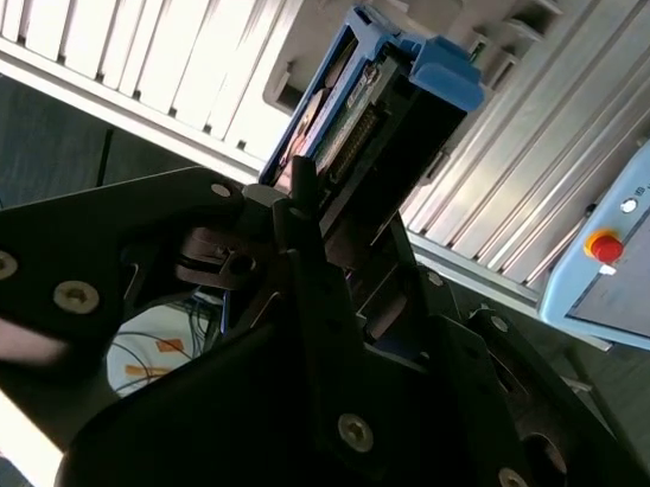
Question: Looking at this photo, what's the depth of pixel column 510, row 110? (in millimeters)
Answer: It's roughly 496mm from the lens.

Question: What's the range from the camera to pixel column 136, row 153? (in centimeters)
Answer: I'd say 139.7cm.

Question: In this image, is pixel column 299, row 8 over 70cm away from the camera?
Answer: No

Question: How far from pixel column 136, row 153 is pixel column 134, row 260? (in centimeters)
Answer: About 143.8cm apart.

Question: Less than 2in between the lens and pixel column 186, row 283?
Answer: No

